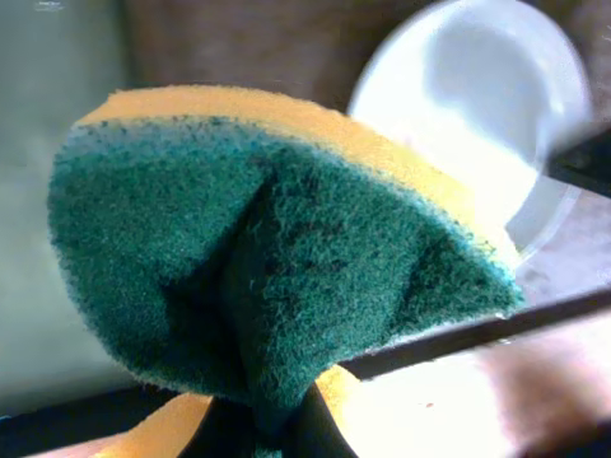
How far away from the viewer does the sponge at (271, 255) sit (mm)? A rough figure will do. Answer in JSON. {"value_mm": 64}
I need to know: is the surface at (494, 294) nearer the camera than the surface at (530, 48) is? Answer in JSON. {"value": true}
Say the depth of the surface at (127, 421). (in mm) A rough figure will do. Answer in JSON. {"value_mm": 265}
